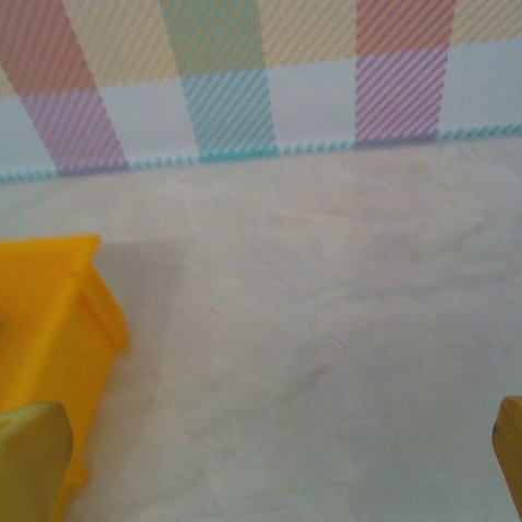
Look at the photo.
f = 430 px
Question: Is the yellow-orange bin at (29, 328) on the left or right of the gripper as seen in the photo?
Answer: Left!

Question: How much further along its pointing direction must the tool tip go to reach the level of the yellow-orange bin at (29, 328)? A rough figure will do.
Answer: Around 8 in forward.

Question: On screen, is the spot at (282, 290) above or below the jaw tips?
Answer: In the picture, the spot at (282, 290) is above the jaw tips.

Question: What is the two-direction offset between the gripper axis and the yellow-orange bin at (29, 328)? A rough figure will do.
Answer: Go 7 in left and 4 in down.

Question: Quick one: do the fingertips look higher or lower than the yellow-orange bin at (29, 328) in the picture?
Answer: The fingertips are lower in the picture.

